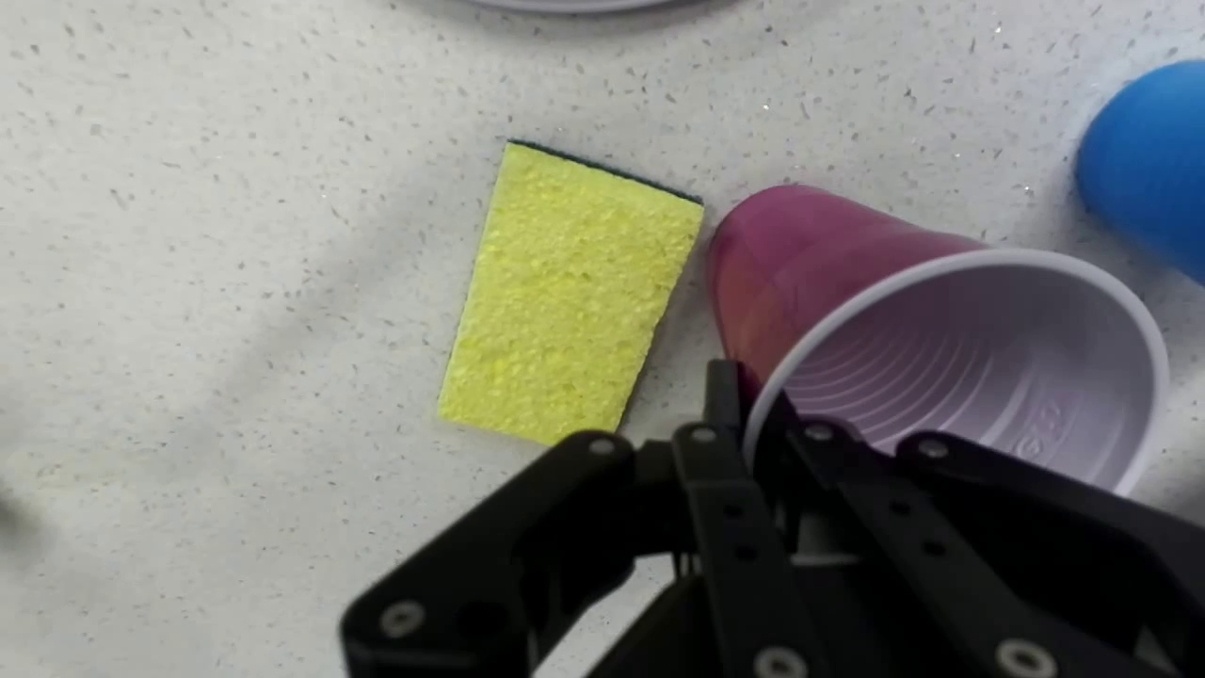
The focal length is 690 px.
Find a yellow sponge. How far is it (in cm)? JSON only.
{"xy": [587, 238], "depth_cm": 23.0}
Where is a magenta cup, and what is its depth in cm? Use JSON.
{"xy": [918, 330], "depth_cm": 20.7}
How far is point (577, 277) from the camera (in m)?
0.238
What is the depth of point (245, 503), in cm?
30.5
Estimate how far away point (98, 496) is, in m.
0.302
